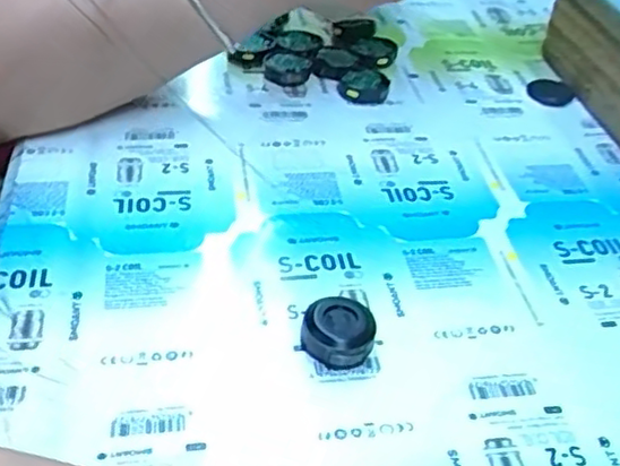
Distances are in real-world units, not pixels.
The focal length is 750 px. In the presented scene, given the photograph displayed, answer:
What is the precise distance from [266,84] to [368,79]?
0.210 ft

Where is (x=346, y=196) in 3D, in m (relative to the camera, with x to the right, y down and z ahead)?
(0.019, -0.019, 0.392)

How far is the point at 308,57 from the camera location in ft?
1.598

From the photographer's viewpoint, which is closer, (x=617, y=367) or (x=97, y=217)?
(x=617, y=367)

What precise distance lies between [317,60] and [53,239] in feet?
0.718

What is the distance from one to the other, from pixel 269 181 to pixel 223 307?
9.5 cm

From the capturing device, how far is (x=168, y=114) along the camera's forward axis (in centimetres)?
44.1

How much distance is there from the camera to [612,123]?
1.486ft

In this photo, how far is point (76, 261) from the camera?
1.104 ft

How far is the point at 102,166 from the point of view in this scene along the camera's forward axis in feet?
1.282

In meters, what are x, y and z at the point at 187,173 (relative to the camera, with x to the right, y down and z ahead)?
(-0.064, -0.031, 0.395)

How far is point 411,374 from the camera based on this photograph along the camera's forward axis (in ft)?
0.973

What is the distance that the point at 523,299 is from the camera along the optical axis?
1.113ft

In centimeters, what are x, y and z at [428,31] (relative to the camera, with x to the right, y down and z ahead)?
(8.7, -14.9, 55.3)

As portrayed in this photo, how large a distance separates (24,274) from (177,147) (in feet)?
0.390

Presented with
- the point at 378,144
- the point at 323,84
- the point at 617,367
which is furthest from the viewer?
the point at 323,84

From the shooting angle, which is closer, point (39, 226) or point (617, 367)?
point (617, 367)

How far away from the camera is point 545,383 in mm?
297

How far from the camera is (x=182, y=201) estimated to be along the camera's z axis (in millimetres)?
375

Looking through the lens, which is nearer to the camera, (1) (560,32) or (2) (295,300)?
(2) (295,300)

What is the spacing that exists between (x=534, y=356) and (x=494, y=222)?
9.0 centimetres

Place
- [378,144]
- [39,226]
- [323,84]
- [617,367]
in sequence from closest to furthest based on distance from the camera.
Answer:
1. [617,367]
2. [39,226]
3. [378,144]
4. [323,84]

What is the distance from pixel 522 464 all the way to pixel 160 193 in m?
0.212
